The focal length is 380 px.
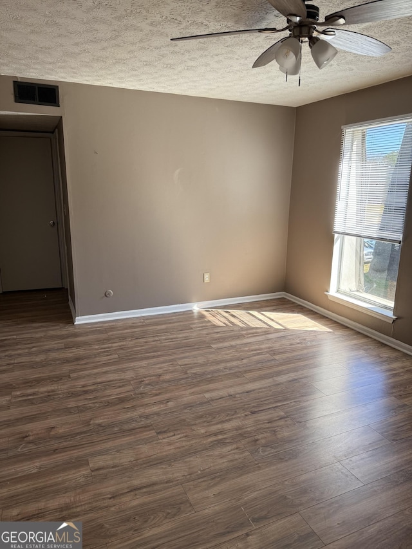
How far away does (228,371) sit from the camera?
3.30 m

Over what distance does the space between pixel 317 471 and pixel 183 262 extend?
10.0 feet

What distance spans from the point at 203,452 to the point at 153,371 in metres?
1.10

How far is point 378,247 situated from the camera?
3994 millimetres

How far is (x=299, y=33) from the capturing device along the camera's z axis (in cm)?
199

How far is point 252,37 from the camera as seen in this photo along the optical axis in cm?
255

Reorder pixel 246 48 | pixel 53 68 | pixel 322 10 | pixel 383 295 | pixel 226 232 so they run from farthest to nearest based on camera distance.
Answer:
pixel 226 232, pixel 383 295, pixel 53 68, pixel 246 48, pixel 322 10

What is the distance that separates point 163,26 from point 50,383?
2.70 meters

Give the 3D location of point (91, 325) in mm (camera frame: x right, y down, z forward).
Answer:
(-1289, 578, 4297)

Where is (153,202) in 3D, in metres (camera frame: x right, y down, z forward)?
(-0.61, -0.84, 4.48)

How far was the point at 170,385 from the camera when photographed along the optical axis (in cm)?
306

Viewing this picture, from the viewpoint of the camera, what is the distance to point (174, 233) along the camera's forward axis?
4.65m

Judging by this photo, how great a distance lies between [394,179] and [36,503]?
3.84 metres

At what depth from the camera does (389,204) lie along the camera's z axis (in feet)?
12.5

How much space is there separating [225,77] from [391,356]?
3049 millimetres

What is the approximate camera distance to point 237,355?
3.62 meters

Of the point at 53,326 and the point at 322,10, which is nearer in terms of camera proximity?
the point at 322,10

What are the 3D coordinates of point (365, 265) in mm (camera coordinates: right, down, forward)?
(1759, -99, 4211)

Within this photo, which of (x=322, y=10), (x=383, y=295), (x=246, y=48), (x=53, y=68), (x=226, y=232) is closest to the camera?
(x=322, y=10)

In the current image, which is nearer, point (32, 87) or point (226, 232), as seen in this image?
point (32, 87)

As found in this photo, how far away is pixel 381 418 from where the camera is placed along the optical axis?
8.69 ft

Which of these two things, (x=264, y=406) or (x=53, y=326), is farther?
(x=53, y=326)

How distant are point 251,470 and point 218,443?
0.29 meters
